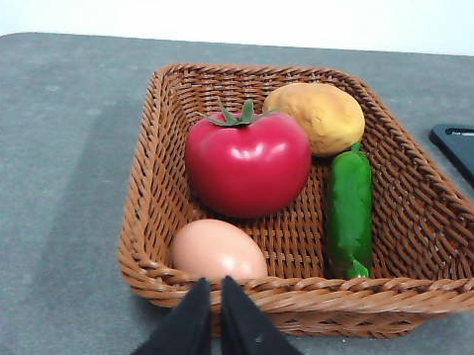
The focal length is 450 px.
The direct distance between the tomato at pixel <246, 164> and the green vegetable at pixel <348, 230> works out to 7.5 cm.
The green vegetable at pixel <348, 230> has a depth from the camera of 27.7 cm.
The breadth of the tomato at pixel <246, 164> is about 8.5 cm.
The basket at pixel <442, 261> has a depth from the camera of 25.2 cm.
